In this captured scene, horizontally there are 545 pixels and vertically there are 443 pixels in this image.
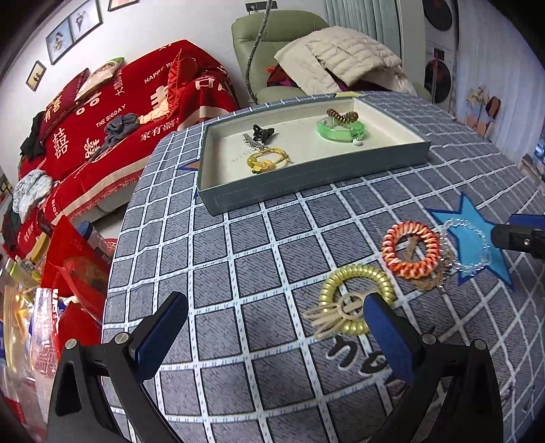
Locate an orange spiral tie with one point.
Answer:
(410, 250)

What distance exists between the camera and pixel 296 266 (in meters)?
0.165

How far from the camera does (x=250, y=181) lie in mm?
194

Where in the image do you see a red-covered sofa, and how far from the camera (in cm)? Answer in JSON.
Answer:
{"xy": [136, 102], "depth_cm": 105.7}

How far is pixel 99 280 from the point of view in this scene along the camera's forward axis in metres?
0.358

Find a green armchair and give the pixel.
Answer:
(273, 41)

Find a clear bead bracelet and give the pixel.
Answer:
[467,245]

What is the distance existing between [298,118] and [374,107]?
143mm

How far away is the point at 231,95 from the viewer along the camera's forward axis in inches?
31.80

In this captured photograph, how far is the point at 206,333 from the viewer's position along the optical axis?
0.139m

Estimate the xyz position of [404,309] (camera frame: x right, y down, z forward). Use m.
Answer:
(0.094, 0.055, 0.124)

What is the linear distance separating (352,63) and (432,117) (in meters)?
0.387

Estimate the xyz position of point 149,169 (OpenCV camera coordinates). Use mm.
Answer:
(-229, -115, 322)

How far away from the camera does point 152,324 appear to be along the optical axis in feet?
0.237

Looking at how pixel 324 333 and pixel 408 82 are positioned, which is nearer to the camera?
pixel 324 333

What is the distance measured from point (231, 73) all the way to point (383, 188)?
5.462 ft

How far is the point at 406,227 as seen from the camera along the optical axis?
15.4 cm

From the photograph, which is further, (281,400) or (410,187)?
(410,187)

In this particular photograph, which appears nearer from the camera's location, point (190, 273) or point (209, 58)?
point (190, 273)

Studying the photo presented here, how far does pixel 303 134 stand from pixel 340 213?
17.7cm

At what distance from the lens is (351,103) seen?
33.9cm

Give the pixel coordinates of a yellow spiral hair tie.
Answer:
[354,296]

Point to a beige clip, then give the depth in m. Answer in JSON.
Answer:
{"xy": [324, 317], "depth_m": 0.126}
